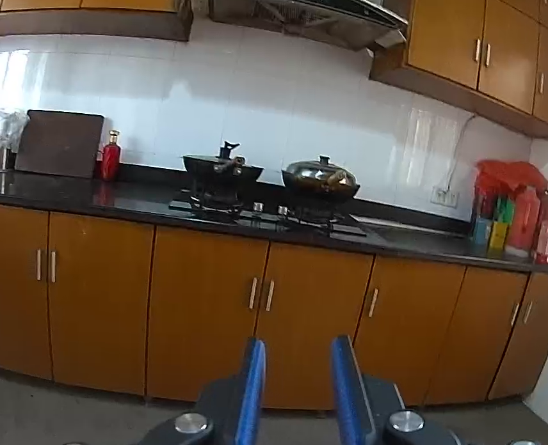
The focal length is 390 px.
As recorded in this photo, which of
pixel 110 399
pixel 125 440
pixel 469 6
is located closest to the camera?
pixel 125 440

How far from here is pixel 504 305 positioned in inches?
59.41

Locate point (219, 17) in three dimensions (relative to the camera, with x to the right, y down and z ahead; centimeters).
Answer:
(-26.0, -95.2, 163.8)

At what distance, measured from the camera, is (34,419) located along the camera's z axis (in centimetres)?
110.6

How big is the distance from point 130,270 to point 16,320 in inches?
21.21

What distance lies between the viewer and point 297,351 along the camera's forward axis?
55.28 inches

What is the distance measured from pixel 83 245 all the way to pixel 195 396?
70.0 centimetres

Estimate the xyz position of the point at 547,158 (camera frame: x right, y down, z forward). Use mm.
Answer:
(1592, -409, 1886)

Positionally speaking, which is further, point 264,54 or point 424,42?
point 264,54

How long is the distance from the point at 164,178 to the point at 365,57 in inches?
45.03

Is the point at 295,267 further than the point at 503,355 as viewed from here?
No

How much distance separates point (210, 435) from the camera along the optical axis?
72 mm

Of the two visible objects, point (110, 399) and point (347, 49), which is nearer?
point (110, 399)

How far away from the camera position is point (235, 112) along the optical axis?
5.863ft

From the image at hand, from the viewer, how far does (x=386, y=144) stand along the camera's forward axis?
1912 mm

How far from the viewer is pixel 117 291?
1.264 meters

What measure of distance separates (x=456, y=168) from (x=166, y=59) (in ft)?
5.266

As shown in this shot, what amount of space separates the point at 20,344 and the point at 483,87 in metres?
2.240

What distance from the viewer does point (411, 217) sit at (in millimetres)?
1975

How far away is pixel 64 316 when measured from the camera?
125.1 centimetres

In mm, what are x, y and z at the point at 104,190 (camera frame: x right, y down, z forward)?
(-677, -134, 1465)

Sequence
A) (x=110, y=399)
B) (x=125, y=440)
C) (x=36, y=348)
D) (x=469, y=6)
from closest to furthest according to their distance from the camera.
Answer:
(x=125, y=440)
(x=36, y=348)
(x=110, y=399)
(x=469, y=6)

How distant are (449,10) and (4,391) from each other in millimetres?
2473
